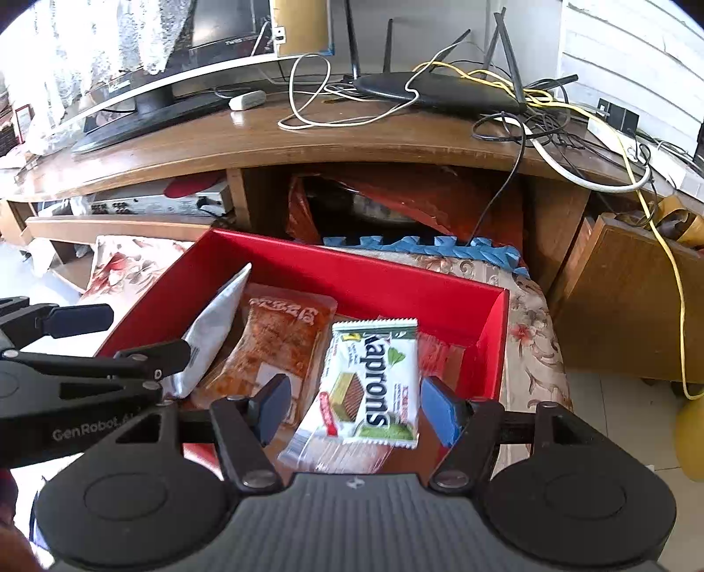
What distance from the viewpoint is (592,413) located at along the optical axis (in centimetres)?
46.9

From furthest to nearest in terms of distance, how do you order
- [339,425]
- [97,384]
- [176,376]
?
1. [176,376]
2. [339,425]
3. [97,384]

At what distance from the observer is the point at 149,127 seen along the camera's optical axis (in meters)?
0.43

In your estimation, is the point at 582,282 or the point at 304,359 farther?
the point at 582,282

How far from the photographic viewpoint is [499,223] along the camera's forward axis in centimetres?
44.3

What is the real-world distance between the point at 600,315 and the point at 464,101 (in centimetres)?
31.0

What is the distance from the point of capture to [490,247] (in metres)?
0.38

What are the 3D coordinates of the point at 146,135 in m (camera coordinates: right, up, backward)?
(-0.367, 0.299, -0.432)

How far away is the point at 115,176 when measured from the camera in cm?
31.0

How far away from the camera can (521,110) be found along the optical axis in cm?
33.8

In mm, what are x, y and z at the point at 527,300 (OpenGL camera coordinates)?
(176, 6, -304)

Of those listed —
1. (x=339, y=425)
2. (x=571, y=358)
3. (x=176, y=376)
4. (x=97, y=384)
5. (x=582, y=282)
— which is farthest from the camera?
(x=571, y=358)

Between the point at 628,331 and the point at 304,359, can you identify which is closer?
the point at 304,359

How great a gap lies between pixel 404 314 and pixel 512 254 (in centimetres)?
18.2

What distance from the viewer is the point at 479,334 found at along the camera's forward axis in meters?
0.27

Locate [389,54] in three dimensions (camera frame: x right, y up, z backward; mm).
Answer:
(60, 439, -448)

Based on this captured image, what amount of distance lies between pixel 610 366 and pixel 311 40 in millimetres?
651

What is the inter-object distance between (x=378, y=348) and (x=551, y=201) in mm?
363

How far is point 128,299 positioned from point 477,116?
497mm

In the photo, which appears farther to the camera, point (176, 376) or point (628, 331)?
point (628, 331)

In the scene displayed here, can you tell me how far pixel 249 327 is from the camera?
0.819ft

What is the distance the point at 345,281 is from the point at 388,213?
194 millimetres

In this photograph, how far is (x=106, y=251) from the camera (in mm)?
399
